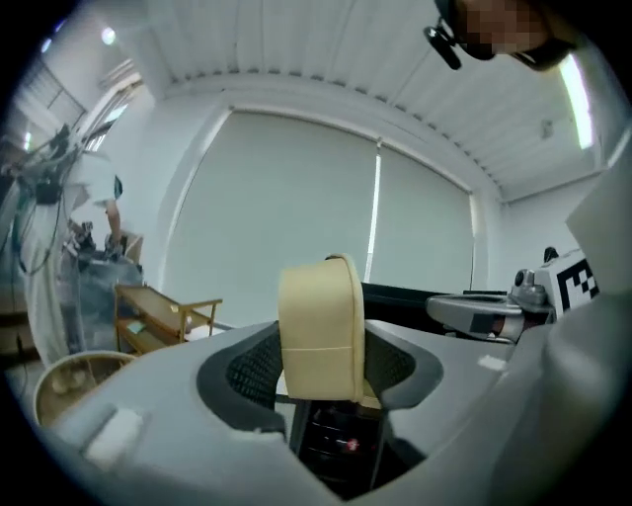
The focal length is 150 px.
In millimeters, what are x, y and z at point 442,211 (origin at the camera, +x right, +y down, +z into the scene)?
(1525, -474, 1461)

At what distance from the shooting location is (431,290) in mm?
1345

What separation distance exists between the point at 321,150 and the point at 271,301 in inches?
56.59

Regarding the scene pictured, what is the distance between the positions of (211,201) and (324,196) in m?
0.974

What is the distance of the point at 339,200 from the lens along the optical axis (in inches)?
49.69

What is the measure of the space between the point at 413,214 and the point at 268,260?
147.5 cm

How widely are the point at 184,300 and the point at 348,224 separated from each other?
1.548 m

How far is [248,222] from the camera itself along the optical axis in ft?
3.692

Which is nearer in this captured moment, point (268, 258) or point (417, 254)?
point (268, 258)

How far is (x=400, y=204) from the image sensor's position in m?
1.359

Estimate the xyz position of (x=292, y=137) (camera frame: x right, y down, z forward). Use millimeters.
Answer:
(-235, -1108, 1244)

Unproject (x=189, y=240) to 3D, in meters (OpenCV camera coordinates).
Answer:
(-1.071, -0.087, 1.026)

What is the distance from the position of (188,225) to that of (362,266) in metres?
1.548

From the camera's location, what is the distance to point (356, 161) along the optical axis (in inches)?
52.33

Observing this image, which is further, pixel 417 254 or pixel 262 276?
pixel 417 254

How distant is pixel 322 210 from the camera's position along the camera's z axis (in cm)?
123.1

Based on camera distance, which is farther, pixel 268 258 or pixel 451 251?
pixel 451 251

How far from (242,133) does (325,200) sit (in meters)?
1.096

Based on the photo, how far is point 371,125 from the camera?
1252 mm

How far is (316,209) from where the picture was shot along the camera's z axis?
1.223 m

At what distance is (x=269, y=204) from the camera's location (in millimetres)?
1163
